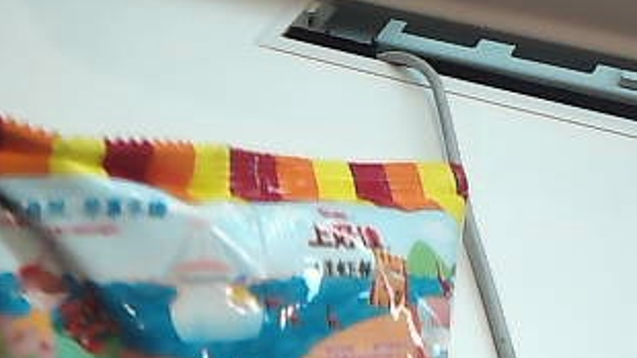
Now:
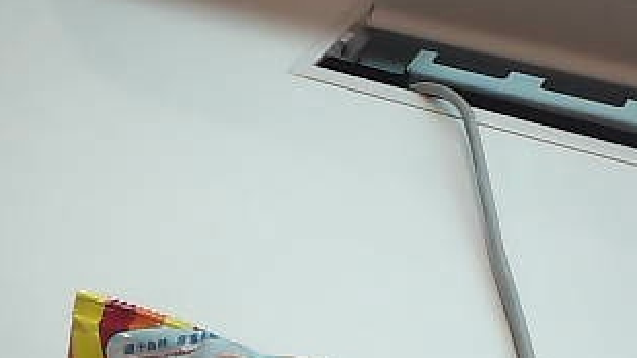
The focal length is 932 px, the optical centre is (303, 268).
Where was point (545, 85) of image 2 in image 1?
[514, 52]
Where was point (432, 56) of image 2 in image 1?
[401, 26]
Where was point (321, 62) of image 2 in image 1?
[288, 33]
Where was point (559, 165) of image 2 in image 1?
[530, 132]
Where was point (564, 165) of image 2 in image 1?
[534, 132]
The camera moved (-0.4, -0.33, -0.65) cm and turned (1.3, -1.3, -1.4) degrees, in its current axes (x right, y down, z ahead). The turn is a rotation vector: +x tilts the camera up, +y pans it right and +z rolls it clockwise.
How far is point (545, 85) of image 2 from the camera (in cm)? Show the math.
In image 1: (514, 52)
Lens distortion: small
Corrected for the turn = (514, 52) rotated by (-1.3, 1.3, 1.4) degrees = (540, 79)
Shift in y = 79 − 85 = -6 px, too small to triangulate
Estimated depth ≈ 60.7 cm
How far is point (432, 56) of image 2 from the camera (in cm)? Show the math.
In image 1: (401, 26)
Lens distortion: small
Corrected for the turn = (401, 26) rotated by (-1.3, 1.3, 1.4) degrees = (427, 51)
Shift in x = 427 − 432 = -5 px, too small to triangulate
Estimated depth ≈ 63.6 cm
